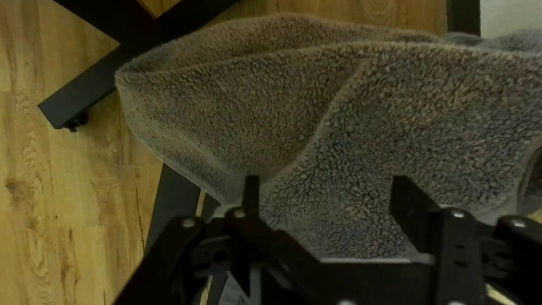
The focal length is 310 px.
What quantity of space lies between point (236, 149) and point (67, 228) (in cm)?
74.9

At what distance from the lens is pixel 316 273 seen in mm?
81

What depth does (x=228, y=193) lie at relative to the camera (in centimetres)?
28.9

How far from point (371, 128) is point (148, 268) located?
14.8 cm

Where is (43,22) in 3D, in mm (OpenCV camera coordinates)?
(-550, -320, 753)

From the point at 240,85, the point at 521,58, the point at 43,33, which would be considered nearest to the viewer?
the point at 521,58

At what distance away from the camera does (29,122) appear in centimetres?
76.9

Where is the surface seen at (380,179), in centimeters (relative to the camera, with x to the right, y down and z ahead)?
(6.9, 1.6, 19.6)

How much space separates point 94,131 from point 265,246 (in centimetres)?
80.8

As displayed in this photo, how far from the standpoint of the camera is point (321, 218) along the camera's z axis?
0.681ft

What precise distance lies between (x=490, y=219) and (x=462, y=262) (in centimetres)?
12.8

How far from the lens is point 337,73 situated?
0.203 metres

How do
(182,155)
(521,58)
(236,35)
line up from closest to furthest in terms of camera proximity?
(521,58) → (236,35) → (182,155)

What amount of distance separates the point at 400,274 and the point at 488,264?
0.050m

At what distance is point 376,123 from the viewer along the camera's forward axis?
0.190 metres

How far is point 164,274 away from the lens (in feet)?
0.287

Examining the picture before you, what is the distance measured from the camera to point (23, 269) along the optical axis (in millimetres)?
792

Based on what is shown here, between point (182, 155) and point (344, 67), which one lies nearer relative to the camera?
point (344, 67)

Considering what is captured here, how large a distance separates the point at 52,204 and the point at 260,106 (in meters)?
0.789

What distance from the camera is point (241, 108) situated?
0.781 feet

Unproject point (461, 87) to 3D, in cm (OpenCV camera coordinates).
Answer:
(10.8, -3.8, 17.7)

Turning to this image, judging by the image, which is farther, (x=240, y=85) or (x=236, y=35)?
(x=236, y=35)

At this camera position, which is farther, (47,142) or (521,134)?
(47,142)
